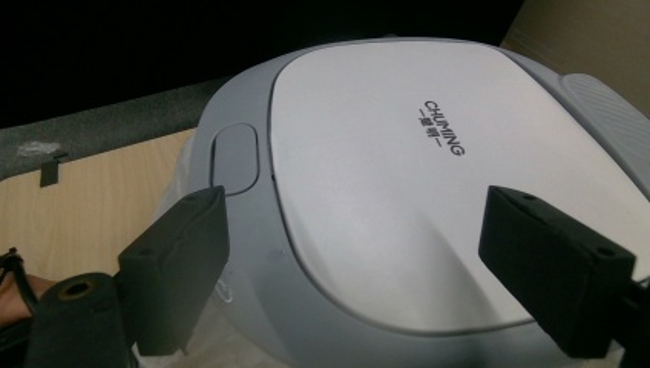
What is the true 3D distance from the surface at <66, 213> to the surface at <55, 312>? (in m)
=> Around 0.459 m, point to point.
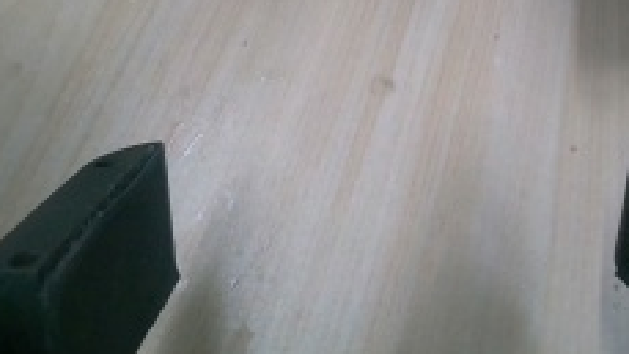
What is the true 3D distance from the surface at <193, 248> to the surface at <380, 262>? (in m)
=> Around 0.037 m, point to point.
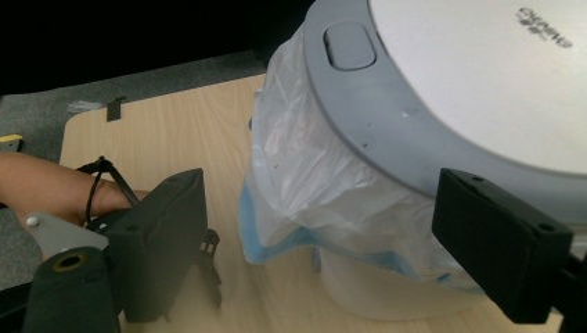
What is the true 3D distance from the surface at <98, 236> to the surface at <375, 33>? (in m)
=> Around 0.216 m, point to point.
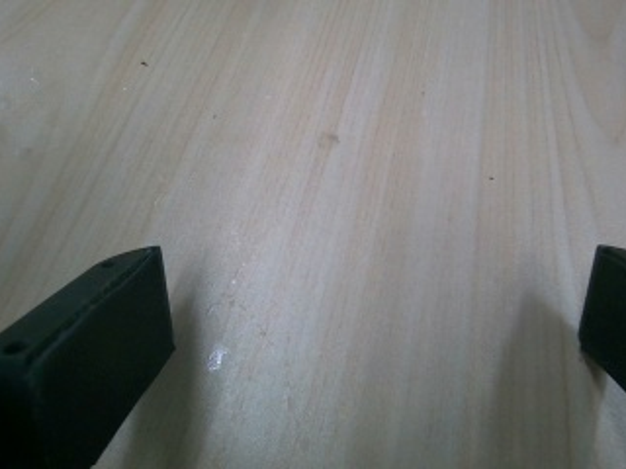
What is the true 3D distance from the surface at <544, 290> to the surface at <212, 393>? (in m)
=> Around 0.081 m, point to point.
